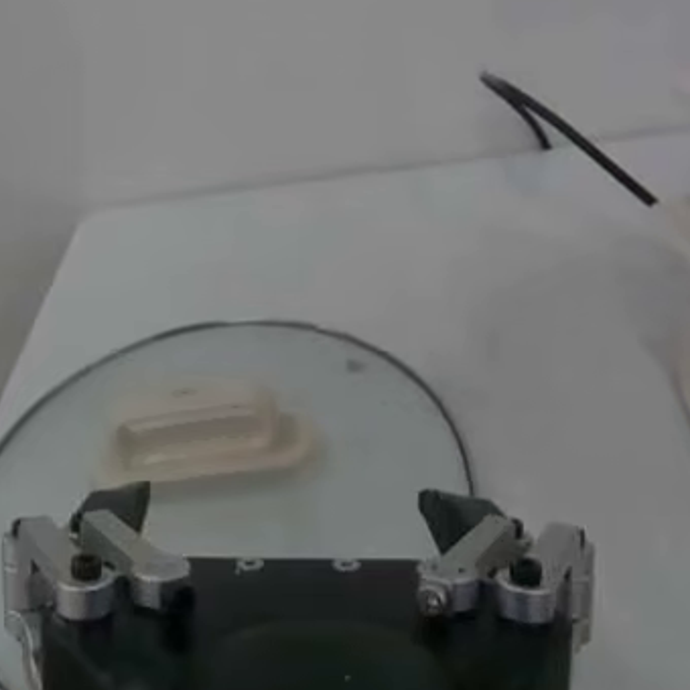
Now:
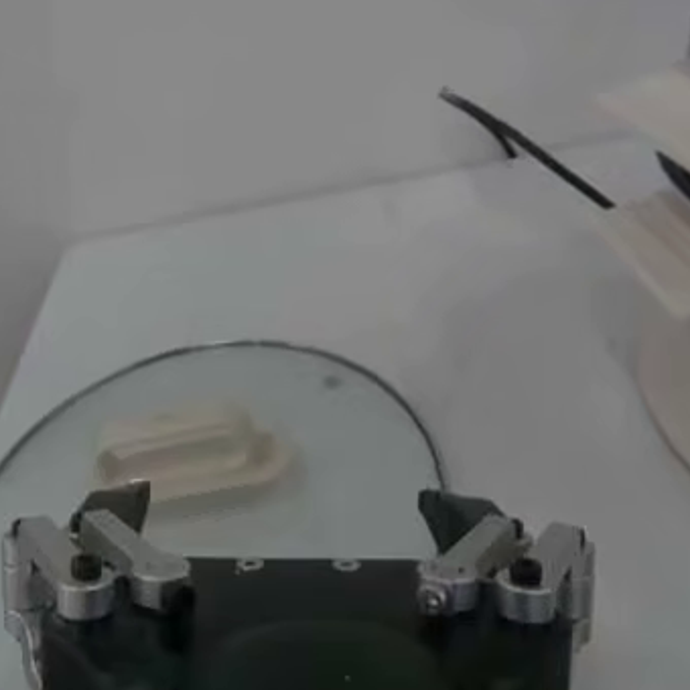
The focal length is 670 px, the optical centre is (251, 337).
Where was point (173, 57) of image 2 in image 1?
[205, 23]
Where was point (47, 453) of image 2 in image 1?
[59, 423]
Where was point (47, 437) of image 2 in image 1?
[59, 407]
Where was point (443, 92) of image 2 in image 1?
[484, 75]
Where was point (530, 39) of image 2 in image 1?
[576, 25]
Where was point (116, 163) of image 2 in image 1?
[140, 130]
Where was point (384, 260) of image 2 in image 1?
[412, 245]
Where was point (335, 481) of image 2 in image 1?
[358, 469]
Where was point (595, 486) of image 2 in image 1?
[629, 488]
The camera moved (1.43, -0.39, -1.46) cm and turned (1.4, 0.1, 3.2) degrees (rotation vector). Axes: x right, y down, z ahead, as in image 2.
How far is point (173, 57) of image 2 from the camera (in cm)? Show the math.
Same point in image 1: (205, 23)
Lens distortion: small
Corrected for the turn = (205, 23) rotated by (-1.4, -0.1, -3.2) degrees = (188, 46)
Parallax in x = 188 − 173 = 15 px
Pixels from centre = 188 − 251 = -63 px
Depth = (focal length × move right − pixels from centre × move ahead) ÷ parallax = (670 × 1.43 − (-63) × (-1.46)) ÷ 15 = (958.1 − 91.98) ÷ 15 = 866.12 ÷ 15 = 57.7 cm
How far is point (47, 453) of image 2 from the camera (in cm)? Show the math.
Same point in image 1: (59, 423)
Lens distortion: small
Corrected for the turn = (59, 423) rotated by (-1.4, -0.1, -3.2) degrees = (63, 450)
Parallax in x = 63 − 47 = 16 px
Pixels from centre = 63 − 251 = -188 px
Depth = (focal length × move right − pixels from centre × move ahead) ÷ parallax = (670 × 1.43 − (-188) × (-1.46)) ÷ 16 = (958.1 − 274.48) ÷ 16 = 683.62 ÷ 16 = 42.7 cm
